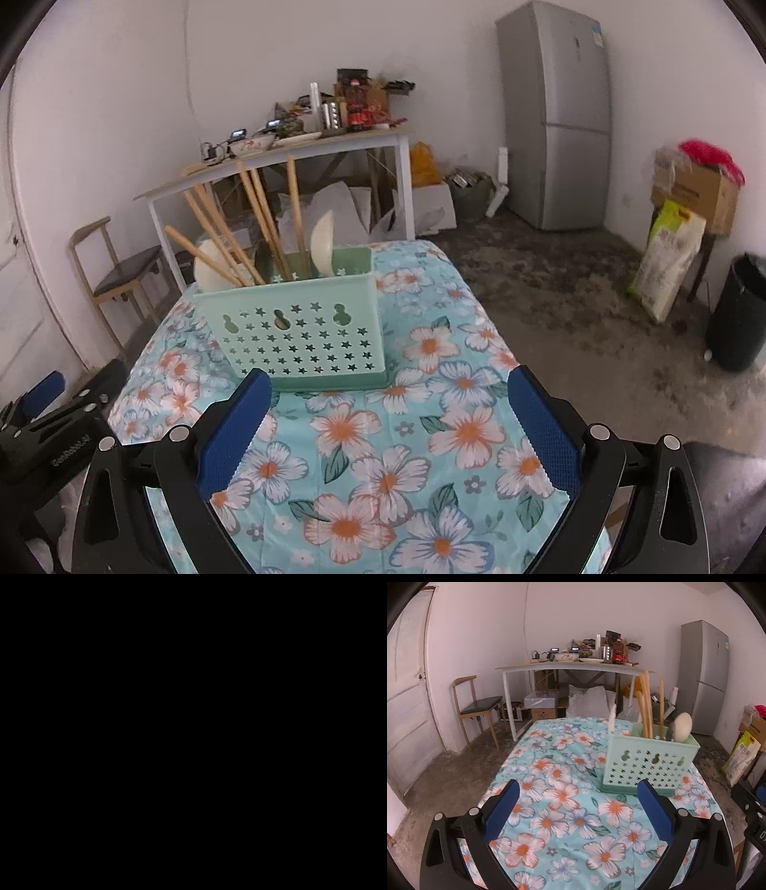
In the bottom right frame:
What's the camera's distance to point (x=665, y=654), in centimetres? 156.6 centimetres
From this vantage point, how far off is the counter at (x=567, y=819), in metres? 0.228 metres
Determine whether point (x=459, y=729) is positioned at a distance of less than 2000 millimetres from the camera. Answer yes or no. yes
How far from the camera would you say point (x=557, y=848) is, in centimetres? 18.3 centimetres
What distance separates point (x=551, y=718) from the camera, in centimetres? 129.5 centimetres
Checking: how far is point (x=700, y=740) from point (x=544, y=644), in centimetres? 263.3 centimetres
